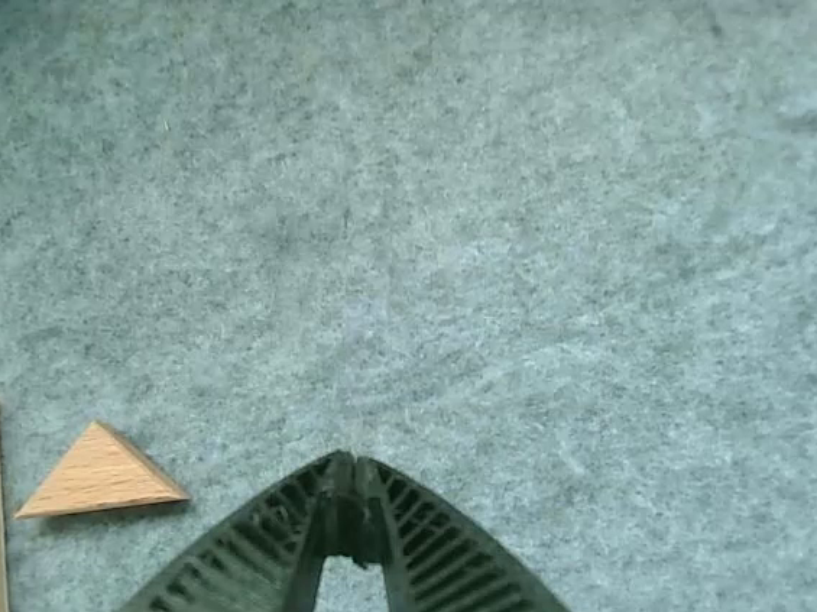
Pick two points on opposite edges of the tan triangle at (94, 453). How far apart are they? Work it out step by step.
Physical size ≈ 2.4 cm
Opposite edges: (91, 423), (102, 509)
Size in the image = √((102 - 91)² + (509 - 423)²) = 87 px
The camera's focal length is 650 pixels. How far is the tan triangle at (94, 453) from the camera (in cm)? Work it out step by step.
Distance = focal length · physical size / size in the image = 650 · 2.4 / 87 = 17.9 cm
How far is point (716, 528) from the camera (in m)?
0.165
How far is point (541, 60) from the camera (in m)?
0.203
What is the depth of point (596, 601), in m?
0.165
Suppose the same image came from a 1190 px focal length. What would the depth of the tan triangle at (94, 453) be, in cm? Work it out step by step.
Distance = focal length · physical size / size in the image = 1190 · 2.4 / 87 = 32.8 cm
